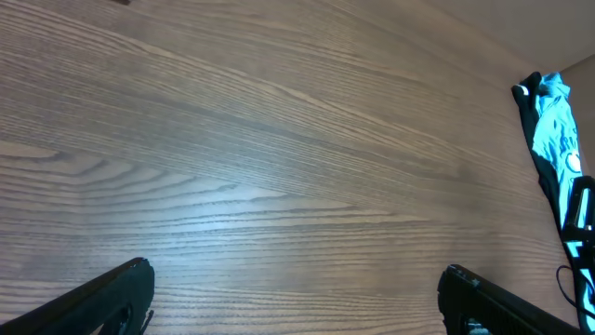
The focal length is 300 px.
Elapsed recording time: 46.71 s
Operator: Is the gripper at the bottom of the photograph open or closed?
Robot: Open
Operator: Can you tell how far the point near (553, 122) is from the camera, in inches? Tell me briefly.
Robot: Somewhere near 30.1 inches.
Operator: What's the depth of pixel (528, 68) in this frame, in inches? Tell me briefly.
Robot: Depth: 33.7 inches.
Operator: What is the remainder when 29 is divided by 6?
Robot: Five
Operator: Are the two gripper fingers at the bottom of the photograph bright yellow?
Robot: No, the gripper fingers are black.
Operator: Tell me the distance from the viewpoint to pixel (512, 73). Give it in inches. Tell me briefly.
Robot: Maybe 31.5 inches.
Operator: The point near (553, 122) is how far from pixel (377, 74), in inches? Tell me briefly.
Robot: They're about 21.8 inches apart.
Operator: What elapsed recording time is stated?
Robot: 46.71 s
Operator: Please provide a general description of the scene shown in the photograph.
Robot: The photograph shows a brown surface with a pronounced wood grain, most of which is bare. Items in bright blue and black lie along the right side, together with a thin dark cable. Two dark gripper fingers extend into view from the lower corners.
